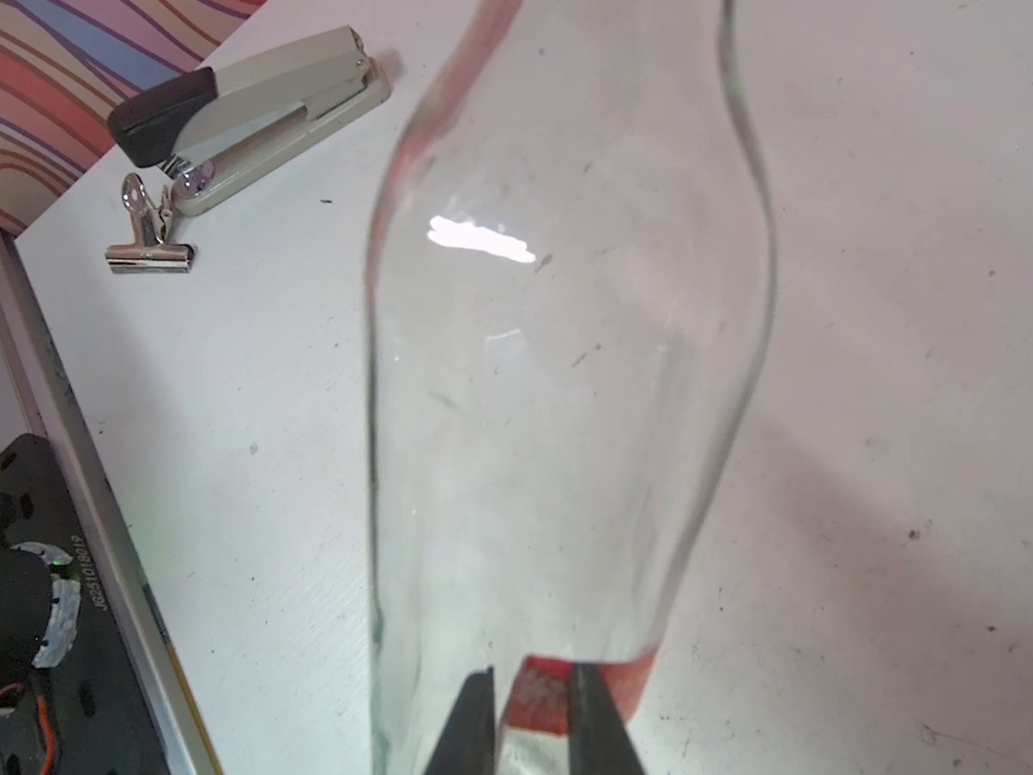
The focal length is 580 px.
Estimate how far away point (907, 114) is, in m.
0.252
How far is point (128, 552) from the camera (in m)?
0.290
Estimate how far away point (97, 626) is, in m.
0.262
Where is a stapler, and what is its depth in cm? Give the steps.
Pixel: (217, 124)
Opposite edges: (143, 168), (360, 39)
Span in the image = sqrt((360 - 143)^2 + (168 - 39)^2) = 252 px
Real span ≈ 14.2 cm
Depth = focal length * real span / span in the image = 580 * 14.2 / 252 = 32.7 cm
